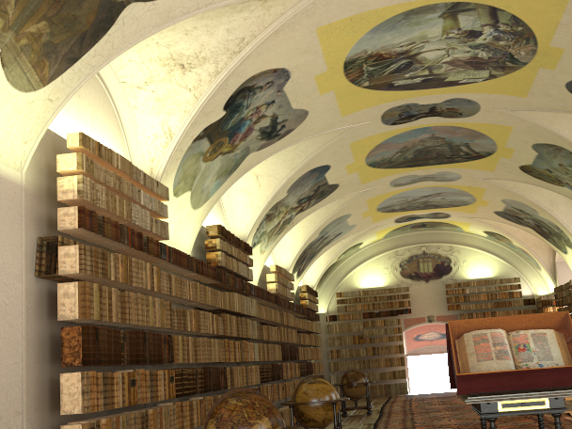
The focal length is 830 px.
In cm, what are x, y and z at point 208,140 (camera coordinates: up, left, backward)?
(139, 146, -1574)

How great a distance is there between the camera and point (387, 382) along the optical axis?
126ft

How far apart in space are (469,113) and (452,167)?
6121 mm

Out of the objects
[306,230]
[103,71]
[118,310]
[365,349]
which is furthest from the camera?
[365,349]

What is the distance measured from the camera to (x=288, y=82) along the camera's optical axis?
1583 centimetres

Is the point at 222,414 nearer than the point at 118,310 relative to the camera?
Yes

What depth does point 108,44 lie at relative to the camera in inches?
423

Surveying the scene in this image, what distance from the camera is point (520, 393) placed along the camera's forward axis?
806 centimetres

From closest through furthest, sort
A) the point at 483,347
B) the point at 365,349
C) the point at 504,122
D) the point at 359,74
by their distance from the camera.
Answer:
the point at 483,347 → the point at 359,74 → the point at 504,122 → the point at 365,349

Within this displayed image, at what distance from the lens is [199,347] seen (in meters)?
15.8

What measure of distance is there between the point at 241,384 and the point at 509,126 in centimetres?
932

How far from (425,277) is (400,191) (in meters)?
10.4

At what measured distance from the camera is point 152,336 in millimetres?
12950

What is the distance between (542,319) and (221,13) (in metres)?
6.91

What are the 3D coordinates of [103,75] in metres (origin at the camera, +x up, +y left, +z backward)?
(2.26, 2.96, -13.68)

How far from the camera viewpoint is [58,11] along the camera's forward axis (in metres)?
9.47

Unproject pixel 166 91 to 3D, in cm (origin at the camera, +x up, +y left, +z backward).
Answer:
(207, 202, -1413)

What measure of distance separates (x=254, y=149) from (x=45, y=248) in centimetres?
777

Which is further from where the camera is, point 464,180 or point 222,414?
point 464,180

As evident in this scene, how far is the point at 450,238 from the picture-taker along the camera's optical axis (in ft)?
128

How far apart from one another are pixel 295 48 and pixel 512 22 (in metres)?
3.94

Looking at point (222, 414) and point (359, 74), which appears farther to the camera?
point (359, 74)

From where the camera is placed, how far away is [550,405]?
8120 millimetres
